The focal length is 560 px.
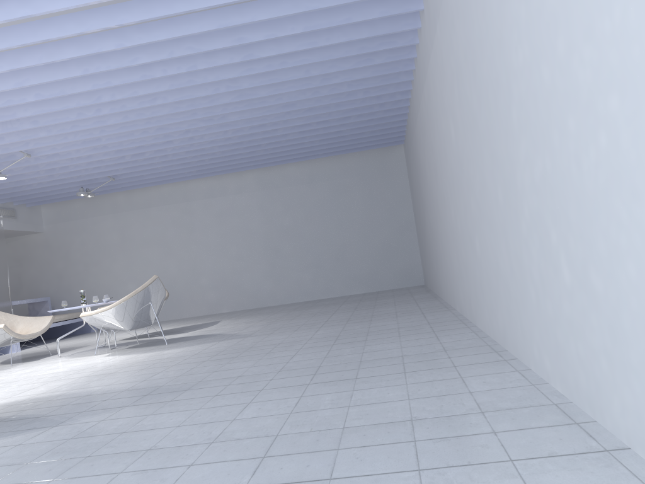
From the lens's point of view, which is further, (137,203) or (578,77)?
(137,203)

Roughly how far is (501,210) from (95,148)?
603cm

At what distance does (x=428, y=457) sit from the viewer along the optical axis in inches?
64.3

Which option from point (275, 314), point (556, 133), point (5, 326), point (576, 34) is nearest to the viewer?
point (576, 34)

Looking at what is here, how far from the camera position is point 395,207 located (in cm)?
998

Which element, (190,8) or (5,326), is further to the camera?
(5,326)

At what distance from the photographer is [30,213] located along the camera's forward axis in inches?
410

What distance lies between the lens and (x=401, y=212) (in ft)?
32.7

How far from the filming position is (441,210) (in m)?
5.24

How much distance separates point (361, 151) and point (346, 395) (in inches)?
312

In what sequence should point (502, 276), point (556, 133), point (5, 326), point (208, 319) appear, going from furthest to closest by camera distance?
point (208, 319), point (5, 326), point (502, 276), point (556, 133)

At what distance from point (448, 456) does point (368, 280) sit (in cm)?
840

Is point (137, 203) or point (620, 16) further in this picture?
point (137, 203)

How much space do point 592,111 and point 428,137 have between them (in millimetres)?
4108

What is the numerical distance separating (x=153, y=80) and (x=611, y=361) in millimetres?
4852

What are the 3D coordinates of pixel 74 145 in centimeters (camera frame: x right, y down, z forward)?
(-306, -119, 688)

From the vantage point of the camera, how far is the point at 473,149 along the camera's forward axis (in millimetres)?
3118

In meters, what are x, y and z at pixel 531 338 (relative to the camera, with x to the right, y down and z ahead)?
(0.90, 0.42, 2.41)

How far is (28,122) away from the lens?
19.1 ft

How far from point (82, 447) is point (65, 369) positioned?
10.2ft

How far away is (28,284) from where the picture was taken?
10.8m

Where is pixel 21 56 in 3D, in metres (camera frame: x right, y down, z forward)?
(-2.34, -1.44, 4.34)

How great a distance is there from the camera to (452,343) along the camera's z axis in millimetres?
3499
